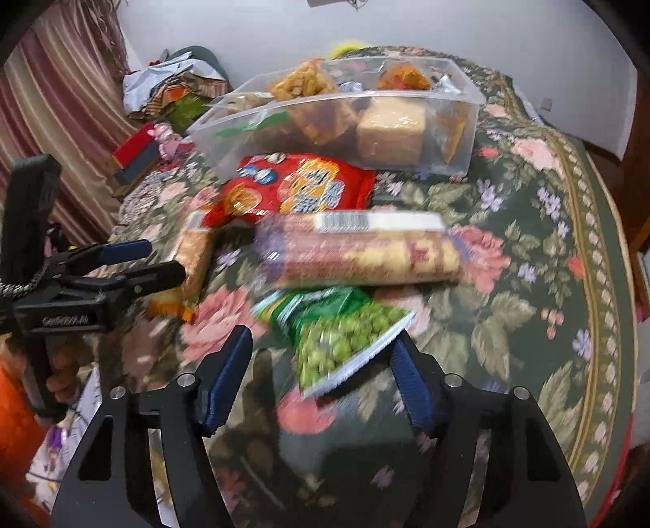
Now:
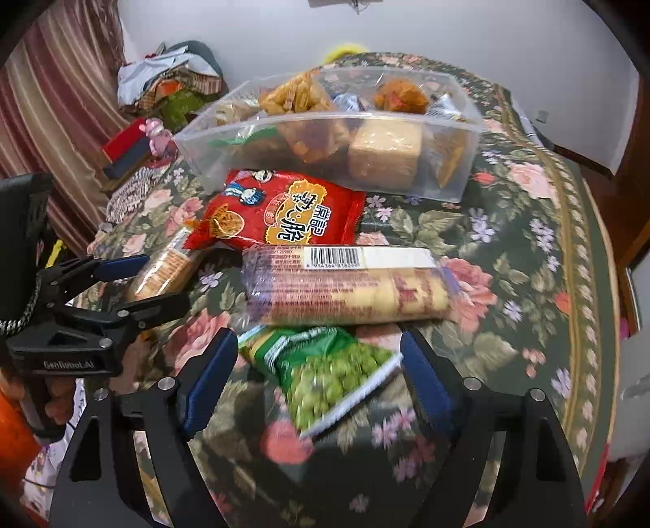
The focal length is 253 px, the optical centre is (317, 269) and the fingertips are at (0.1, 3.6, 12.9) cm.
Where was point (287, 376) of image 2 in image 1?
[297, 334]
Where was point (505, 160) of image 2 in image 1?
[509, 136]
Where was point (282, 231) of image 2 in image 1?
[295, 206]
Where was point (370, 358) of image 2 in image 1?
[381, 316]
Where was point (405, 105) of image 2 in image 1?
[408, 88]
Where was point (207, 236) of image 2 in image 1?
[223, 214]
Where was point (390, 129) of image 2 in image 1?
[394, 109]
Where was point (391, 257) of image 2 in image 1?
[401, 221]
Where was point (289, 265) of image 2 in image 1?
[301, 229]
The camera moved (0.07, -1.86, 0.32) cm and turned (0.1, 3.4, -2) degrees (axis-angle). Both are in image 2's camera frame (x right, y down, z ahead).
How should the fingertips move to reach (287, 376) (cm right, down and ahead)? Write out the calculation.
In image 1: (297, 334)
Lens distortion: too large to triangulate
Depth: about 10.8 cm
Right of the camera: about -1.4 cm
Down from the camera: about 4.9 cm
Offset = (right, down, depth) - fingertips = (-1.4, 4.9, 10.8) - (0.1, 3.6, 12.9) = (-1.5, 1.3, -2.1) cm
Between the fingers? yes
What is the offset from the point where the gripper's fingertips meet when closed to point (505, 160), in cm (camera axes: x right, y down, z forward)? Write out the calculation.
In image 1: (509, 136)
Lens distortion: too large to triangulate
Depth: about 17.6 cm
Right of the camera: about 18.3 cm
Down from the camera: about -10.6 cm
Offset = (right, down, depth) - fingertips = (18.3, -10.6, 17.6) - (0.1, 3.6, 12.9) = (18.2, -14.2, 4.7) cm
Between the fingers? no
